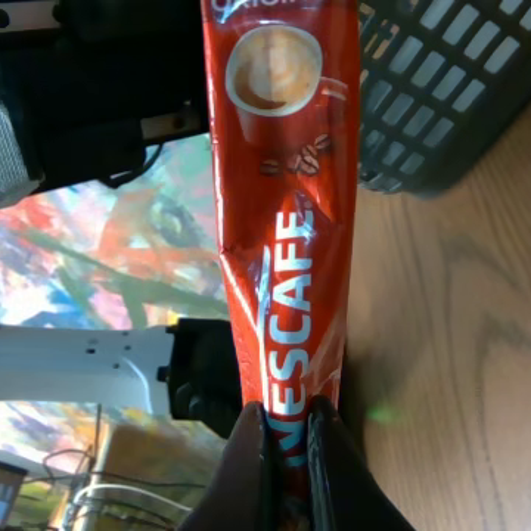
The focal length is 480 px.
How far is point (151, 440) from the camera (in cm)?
154.9
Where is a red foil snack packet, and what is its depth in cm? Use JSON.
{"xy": [280, 43], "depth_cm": 7.6}
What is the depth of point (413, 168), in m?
0.423
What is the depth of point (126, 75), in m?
0.171
